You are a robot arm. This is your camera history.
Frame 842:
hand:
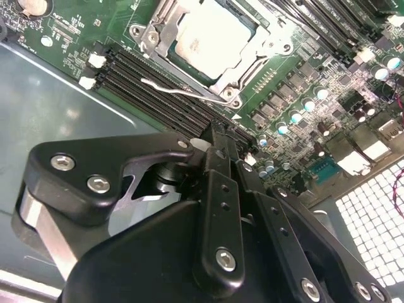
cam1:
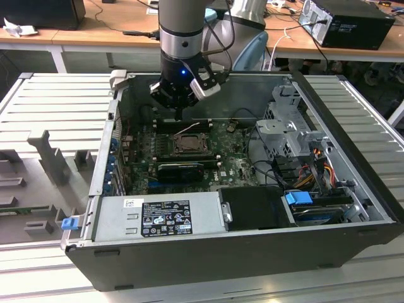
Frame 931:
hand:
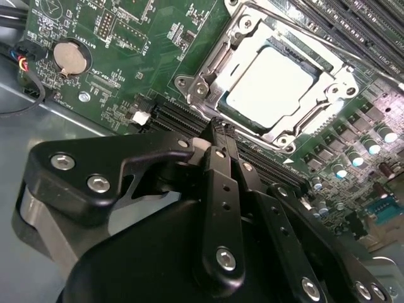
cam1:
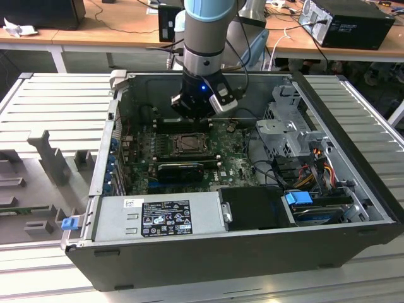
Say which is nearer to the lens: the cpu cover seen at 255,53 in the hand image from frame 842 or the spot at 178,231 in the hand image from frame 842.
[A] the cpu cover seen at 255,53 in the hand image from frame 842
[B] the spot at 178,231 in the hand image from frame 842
B
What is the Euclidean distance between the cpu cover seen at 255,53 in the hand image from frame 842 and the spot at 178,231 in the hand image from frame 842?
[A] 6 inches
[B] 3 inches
A
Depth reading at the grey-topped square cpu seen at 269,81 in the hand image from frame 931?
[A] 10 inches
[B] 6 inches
B
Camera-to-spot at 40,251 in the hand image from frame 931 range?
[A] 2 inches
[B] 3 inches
B
